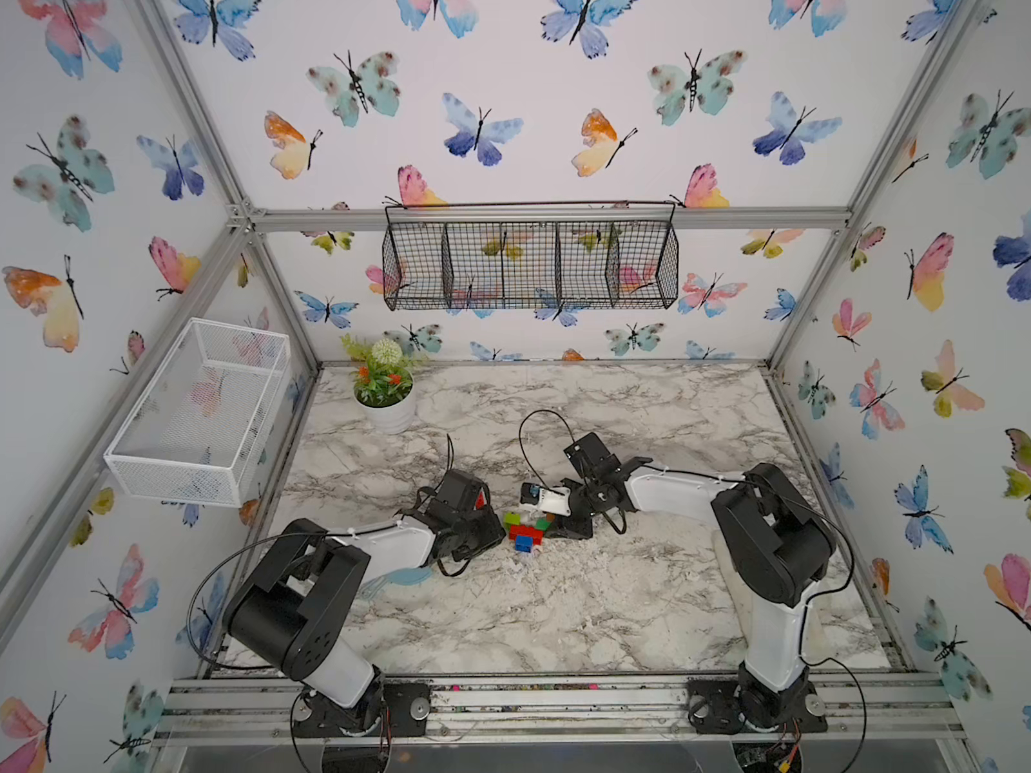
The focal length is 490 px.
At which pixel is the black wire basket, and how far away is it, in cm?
(537, 254), 99.0 cm
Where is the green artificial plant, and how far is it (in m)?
(383, 376), 0.988 m
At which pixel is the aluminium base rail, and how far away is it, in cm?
(871, 706), 77.0 cm
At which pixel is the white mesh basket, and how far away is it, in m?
(207, 414), 0.884 m
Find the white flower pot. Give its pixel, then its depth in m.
(390, 418), 1.046 m
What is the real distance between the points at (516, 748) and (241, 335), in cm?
77.6
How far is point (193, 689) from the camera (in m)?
0.78
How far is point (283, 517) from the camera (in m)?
0.99
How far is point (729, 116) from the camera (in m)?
0.84
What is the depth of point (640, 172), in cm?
90.9
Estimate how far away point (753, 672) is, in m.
0.65
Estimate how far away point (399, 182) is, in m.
0.92
